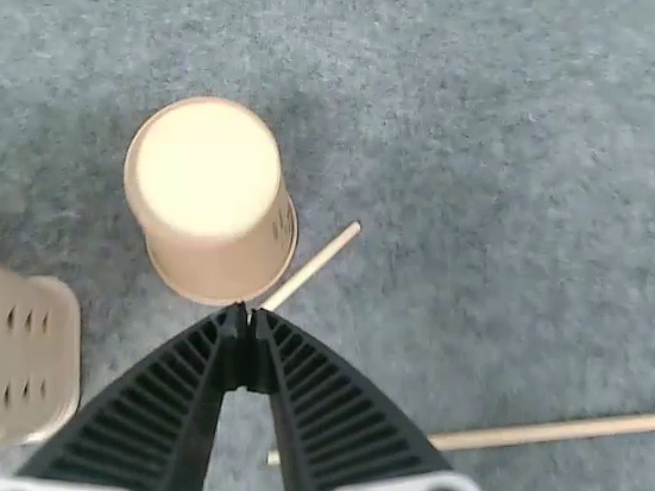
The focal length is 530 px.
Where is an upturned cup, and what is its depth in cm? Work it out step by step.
Position in the image: (209, 193)
Endpoints: (138, 220), (283, 182)
Span in the image = sqrt((283 - 138)^2 + (220 - 182)^2) = 150 px
Physical span: about 5.2 cm
Depth = focal length * physical span / span in the image = 530 * 5.2 / 150 = 18.4 cm
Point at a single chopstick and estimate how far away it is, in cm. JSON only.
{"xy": [310, 268], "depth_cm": 26.4}
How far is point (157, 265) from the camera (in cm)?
25.8
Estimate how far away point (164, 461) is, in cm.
8.5
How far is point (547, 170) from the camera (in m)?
0.280
